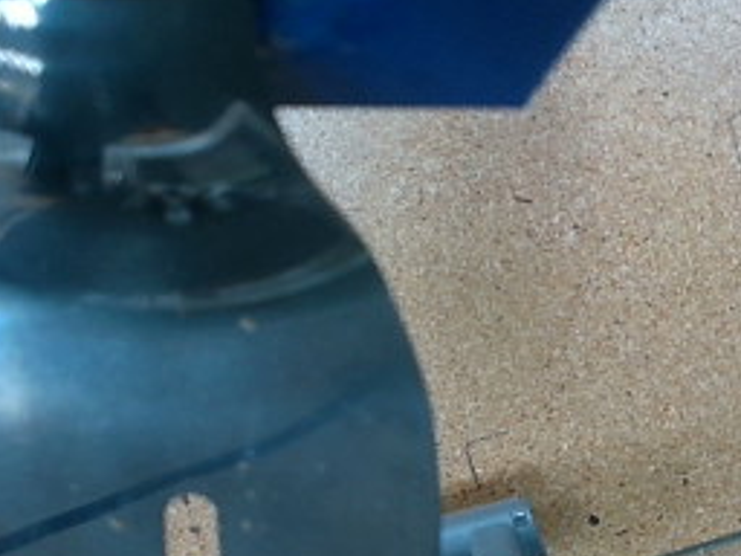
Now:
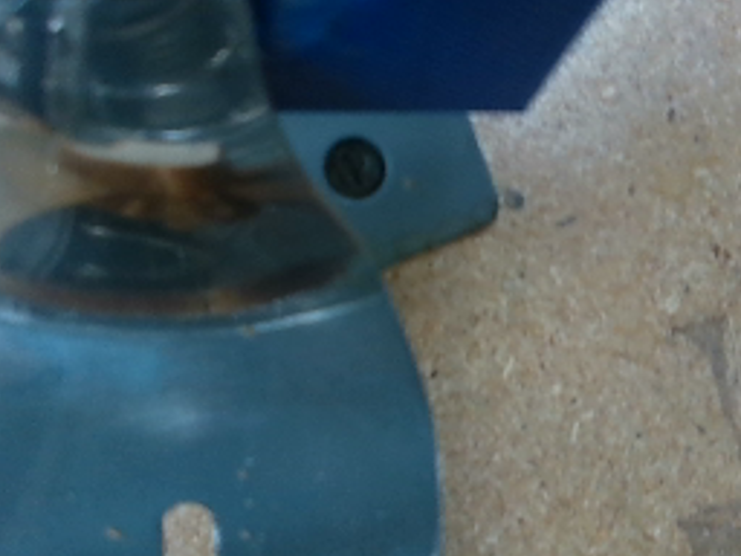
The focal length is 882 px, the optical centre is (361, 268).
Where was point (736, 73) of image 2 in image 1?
[727, 462]
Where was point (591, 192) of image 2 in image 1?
[638, 519]
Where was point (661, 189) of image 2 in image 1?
[678, 520]
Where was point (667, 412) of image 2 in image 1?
out of view
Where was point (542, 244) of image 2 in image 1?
[608, 544]
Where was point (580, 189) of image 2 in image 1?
[632, 518]
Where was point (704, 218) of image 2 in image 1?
[701, 535]
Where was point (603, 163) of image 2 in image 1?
[646, 505]
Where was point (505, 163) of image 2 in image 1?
[590, 503]
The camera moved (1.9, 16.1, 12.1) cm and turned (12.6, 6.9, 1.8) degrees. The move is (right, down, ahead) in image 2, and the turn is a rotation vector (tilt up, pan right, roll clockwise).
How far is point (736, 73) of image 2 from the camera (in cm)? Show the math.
Match in image 1: (727, 462)
Lens distortion: small
Without the rotation = (727, 462) rotated by (-12.6, -6.9, -1.8) degrees = (638, 655)
Parallax in y = 655 - 73 = 582 px
Pixels from centre = 655 - 268 = 387 px
Depth = (focal length × move down - pixels from centre × move ahead) / parallax = (882 × 16.1 - 387 × 12.1) / 582 = (14200.2 - 4682.7) / 582 = 9517.5 / 582 = 16.4 cm
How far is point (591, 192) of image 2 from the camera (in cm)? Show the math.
Match in image 1: (638, 519)
Lens distortion: small
Without the rotation = (638, 519) rotated by (-12.6, -6.9, -1.8) degrees = (555, 726)
Parallax in y = 726 - 192 = 534 px
Pixels from centre = 726 - 268 = 458 px
Depth = (focal length × move down - pixels from centre × move ahead) / parallax = (882 × 16.1 - 458 × 12.1) / 534 = (14200.2 - 5541.8) / 534 = 8658.4 / 534 = 16.2 cm
